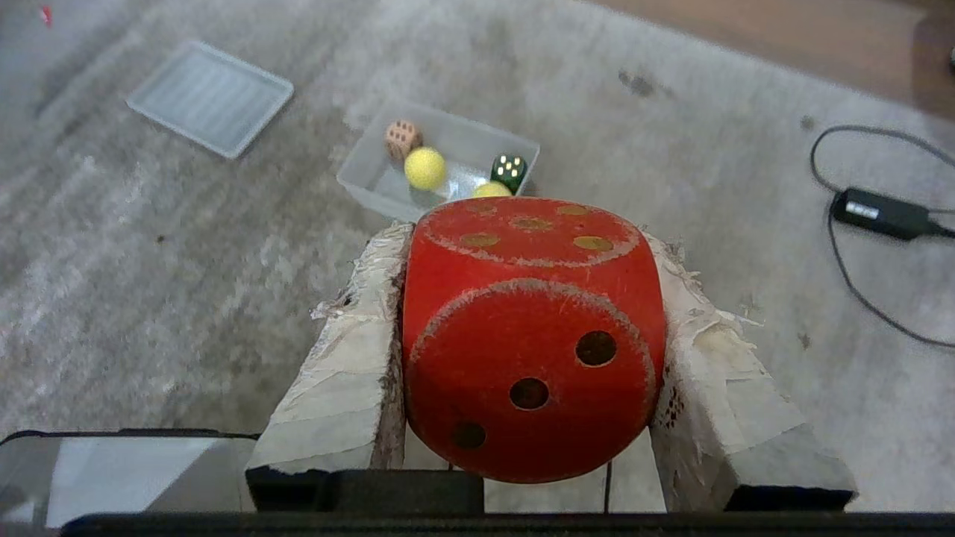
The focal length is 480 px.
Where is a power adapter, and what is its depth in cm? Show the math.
Position in the image: (867, 209)
Edges: (888, 235), (898, 199)
Size in the image = sqrt((898 - 888)^2 + (235 - 199)^2) = 37 px
Physical size ≈ 5.5 cm
Depth = focal length * physical size / size in the image = 480 * 5.5 / 37 = 71.4 cm
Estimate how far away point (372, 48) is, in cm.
92.3
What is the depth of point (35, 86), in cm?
93.4
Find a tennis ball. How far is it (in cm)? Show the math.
Position in the image: (426, 172)
Edges: (425, 147), (425, 189)
Size in the image = 189 - 147 = 42 px
Physical size ≈ 6.7 cm
Depth = focal length * physical size / size in the image = 480 * 6.7 / 42 = 76.6 cm
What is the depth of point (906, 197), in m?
0.746
